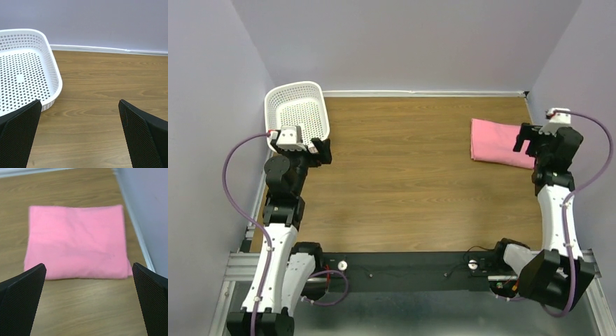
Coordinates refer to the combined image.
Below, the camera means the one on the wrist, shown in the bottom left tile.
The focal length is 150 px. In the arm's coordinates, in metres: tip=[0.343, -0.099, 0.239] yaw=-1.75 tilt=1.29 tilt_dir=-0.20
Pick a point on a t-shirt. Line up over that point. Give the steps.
T-shirt: at (77, 242)
Where the gripper would land: (86, 294)
Error right in the image ≈ -0.024 m
Error up in the image ≈ 0.130 m
Image right, in the arm's axes = (cos(yaw), sin(yaw)) = (cos(-1.75), sin(-1.75)) = (-0.178, -0.984)
Image up, in the arm's axes = (-sin(yaw), cos(yaw)) = (0.984, -0.178)
Move = error right · image right + error up · image up = -0.024 · (-0.178, -0.984) + 0.130 · (0.984, -0.178) = (0.132, 0.000) m
Target = tip + move = (0.343, -0.099) + (0.132, 0.000) = (0.475, -0.099) m
Distance to move = √(0.132² + 0.000²) = 0.132 m
Lined up before the move (within 0.02 m)? 0.132 ≥ 0.02, so no
